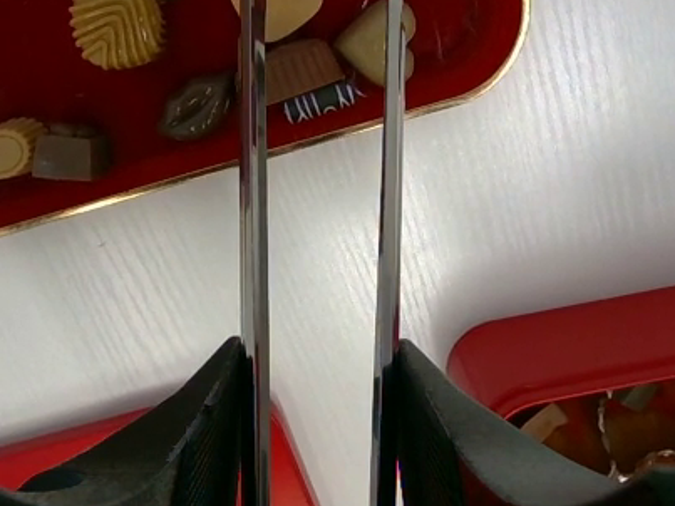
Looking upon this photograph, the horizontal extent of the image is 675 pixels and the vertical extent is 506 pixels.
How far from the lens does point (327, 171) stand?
0.818 feet

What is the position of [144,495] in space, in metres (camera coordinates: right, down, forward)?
(-0.019, 0.024, 0.064)

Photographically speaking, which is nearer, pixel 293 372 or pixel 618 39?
pixel 618 39

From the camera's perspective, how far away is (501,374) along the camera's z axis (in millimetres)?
235

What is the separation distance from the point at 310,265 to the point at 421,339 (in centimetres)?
5.3

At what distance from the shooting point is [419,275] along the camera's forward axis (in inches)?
10.41

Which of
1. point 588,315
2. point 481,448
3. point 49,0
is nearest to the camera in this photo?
point 481,448

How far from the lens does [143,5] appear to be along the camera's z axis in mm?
212

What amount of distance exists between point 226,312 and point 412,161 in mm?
95

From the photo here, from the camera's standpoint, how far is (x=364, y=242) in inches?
10.20

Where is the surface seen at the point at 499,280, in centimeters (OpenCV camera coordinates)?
(6.6, 1.1, 26.6)

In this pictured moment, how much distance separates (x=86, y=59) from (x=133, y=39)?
0.094ft

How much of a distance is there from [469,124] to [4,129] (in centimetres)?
16.4

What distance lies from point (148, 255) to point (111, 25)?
8.7cm

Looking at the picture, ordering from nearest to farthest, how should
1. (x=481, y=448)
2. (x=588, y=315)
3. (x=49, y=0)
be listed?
(x=481, y=448), (x=49, y=0), (x=588, y=315)

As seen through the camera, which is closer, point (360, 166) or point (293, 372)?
point (360, 166)

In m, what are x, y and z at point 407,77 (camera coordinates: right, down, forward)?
(0.025, -0.061, 0.231)

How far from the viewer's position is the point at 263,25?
0.223 meters

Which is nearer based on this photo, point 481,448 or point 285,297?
point 481,448

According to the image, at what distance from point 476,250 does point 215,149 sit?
0.355 ft

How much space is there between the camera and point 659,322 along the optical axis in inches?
9.64

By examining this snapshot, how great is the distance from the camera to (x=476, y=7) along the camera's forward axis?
23.0 centimetres

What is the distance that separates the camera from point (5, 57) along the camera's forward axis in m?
0.231
